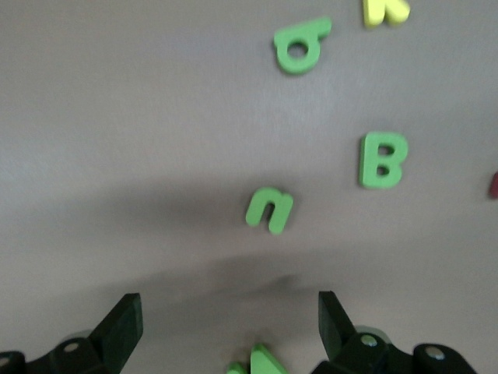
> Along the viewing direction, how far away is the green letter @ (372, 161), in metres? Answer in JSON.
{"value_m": 0.17}
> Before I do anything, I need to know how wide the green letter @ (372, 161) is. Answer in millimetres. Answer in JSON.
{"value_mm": 24}
